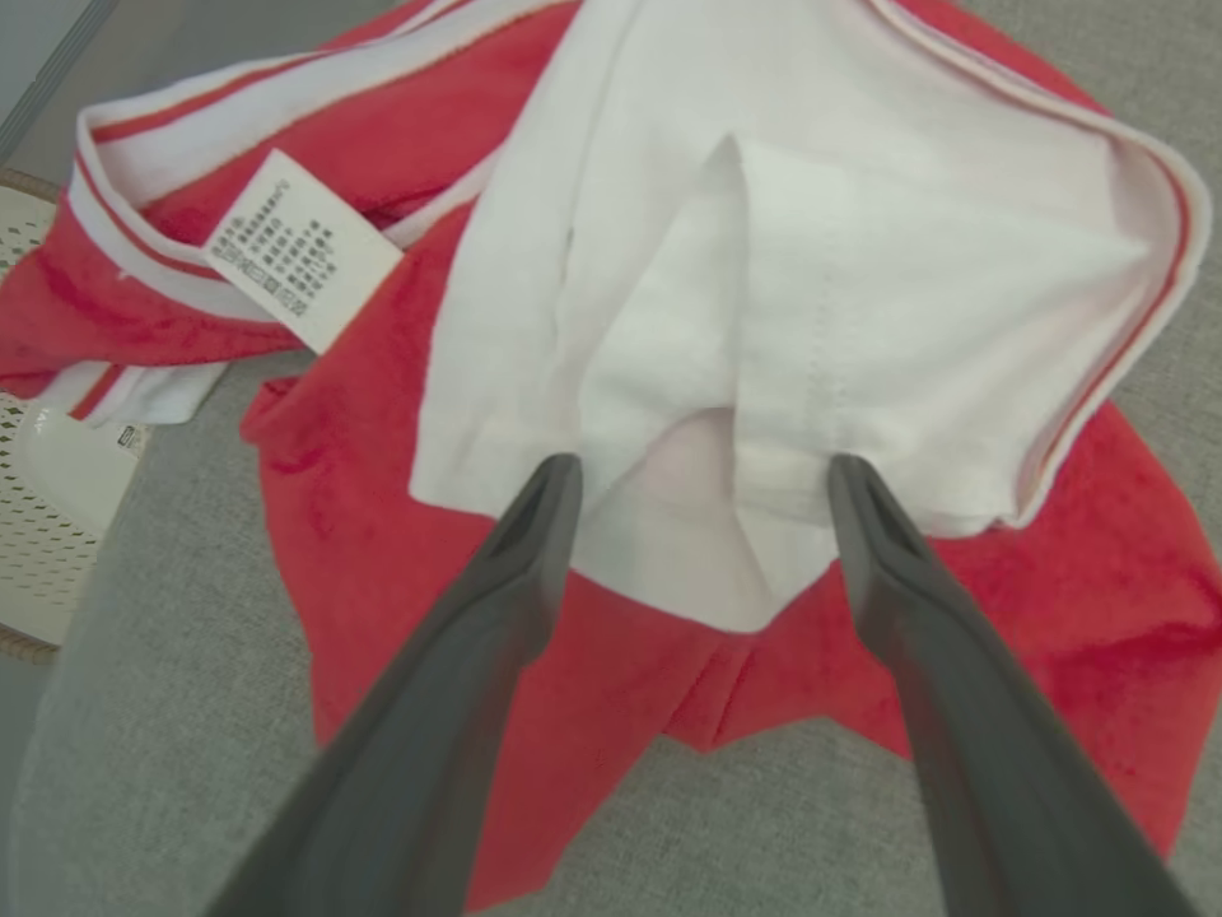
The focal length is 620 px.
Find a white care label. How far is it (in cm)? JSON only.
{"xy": [306, 256], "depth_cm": 11.7}
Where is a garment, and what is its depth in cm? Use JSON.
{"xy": [390, 110], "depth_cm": 12.3}
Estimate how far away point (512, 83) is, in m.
0.123
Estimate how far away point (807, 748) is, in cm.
13.2
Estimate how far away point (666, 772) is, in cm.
13.1
